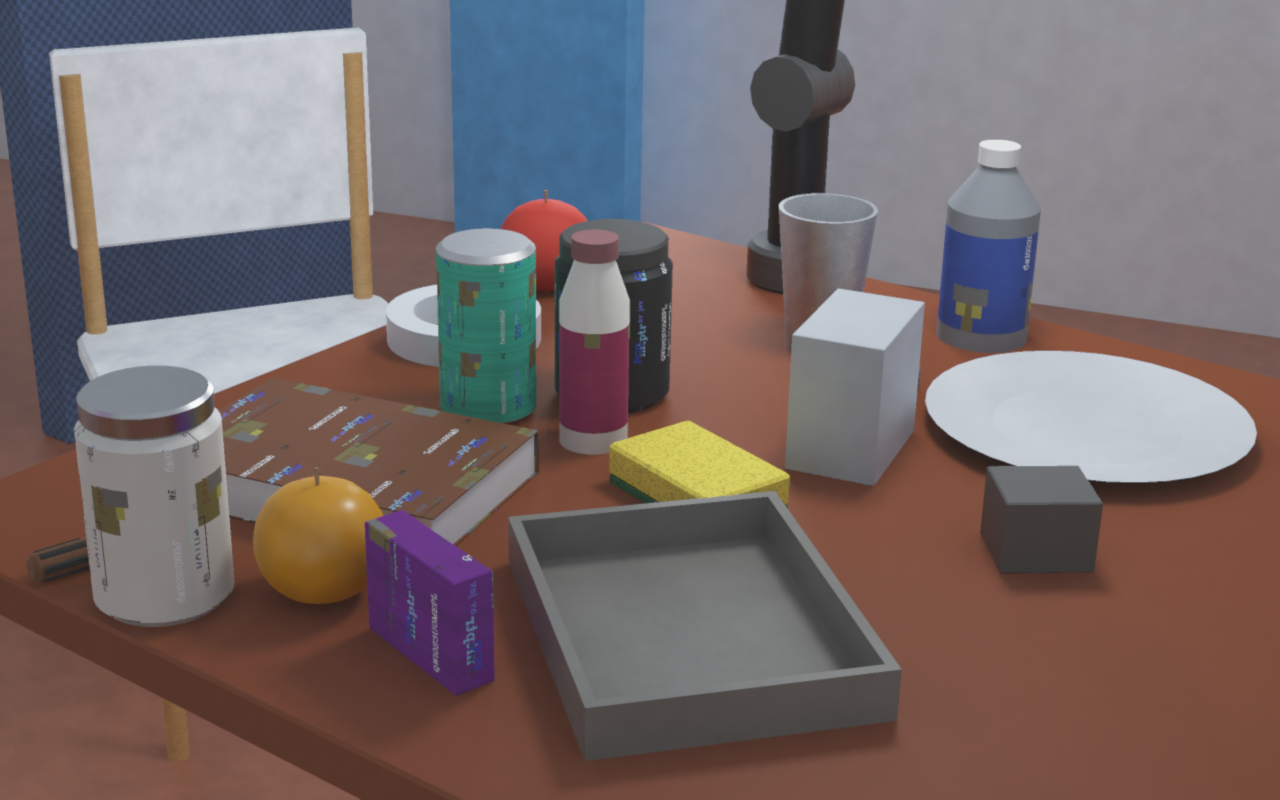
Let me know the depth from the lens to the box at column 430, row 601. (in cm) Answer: 93.4 centimeters
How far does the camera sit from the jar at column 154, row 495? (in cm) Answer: 95.8 centimeters
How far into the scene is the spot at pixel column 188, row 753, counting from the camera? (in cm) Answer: 240.8 centimeters
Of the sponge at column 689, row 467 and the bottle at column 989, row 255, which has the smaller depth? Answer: The sponge
